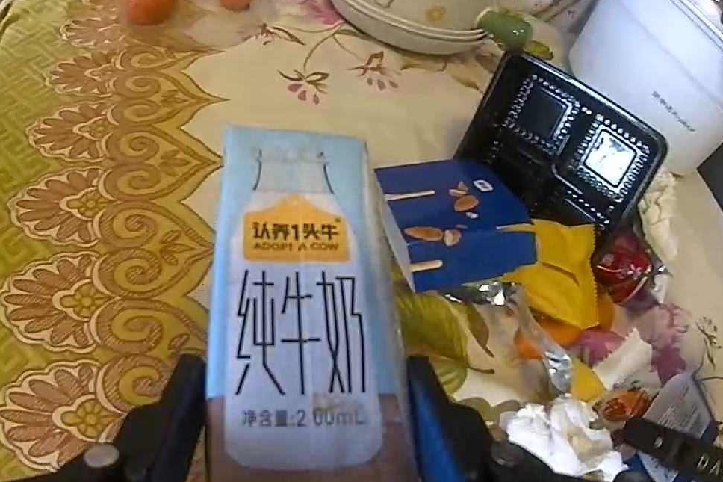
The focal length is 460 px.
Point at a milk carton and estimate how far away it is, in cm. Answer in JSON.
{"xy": [308, 328], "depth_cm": 10.3}
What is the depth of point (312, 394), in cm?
9.5
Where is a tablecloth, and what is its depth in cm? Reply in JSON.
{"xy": [84, 201], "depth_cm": 23.5}
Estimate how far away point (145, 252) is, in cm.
22.7
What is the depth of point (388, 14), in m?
0.34
